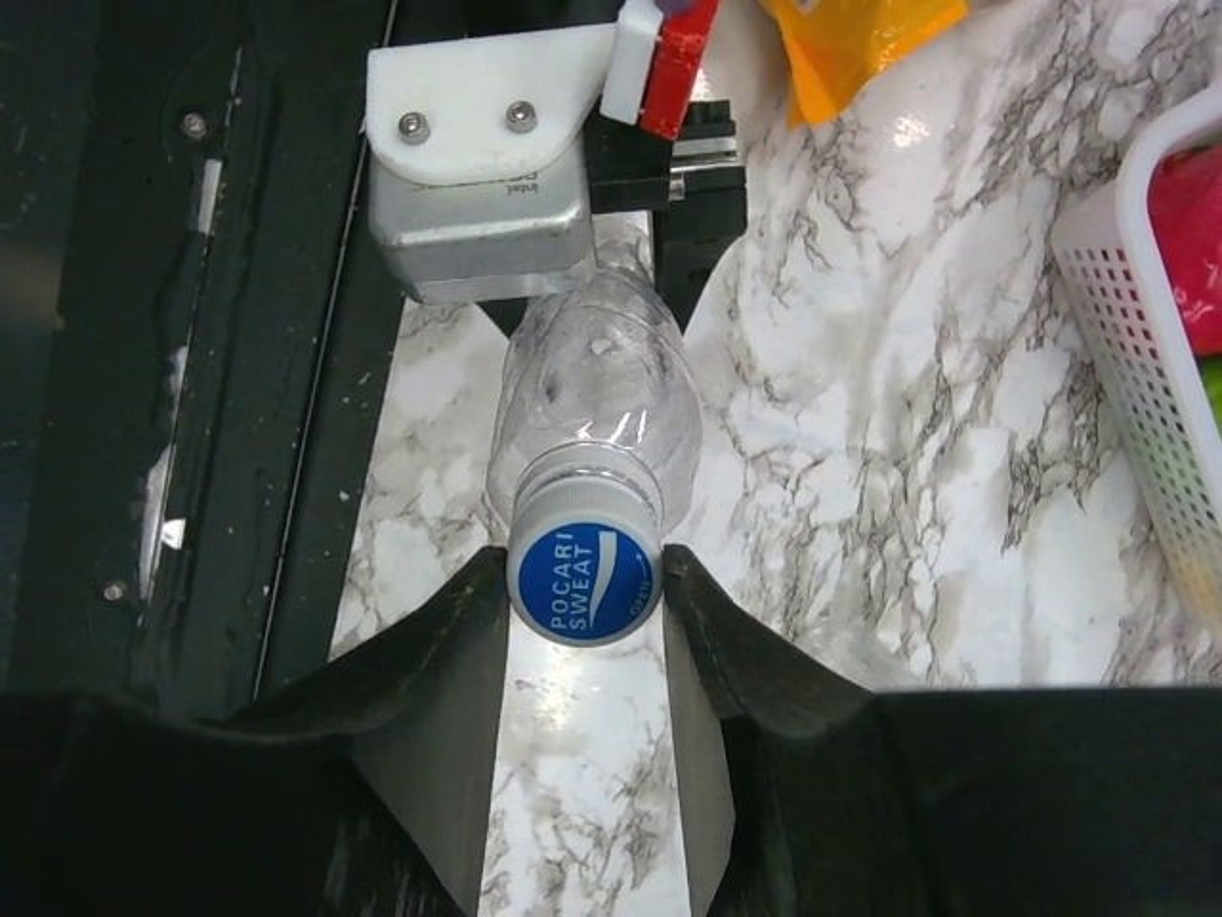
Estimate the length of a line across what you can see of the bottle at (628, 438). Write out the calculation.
Real size ≈ 4.9 cm
Endpoints: (496, 419), (700, 449)
Size in pixels = √((700 - 496)² + (449 - 419)²) = 206 px
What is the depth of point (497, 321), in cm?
25.2
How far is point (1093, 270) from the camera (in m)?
0.39
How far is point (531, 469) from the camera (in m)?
0.15
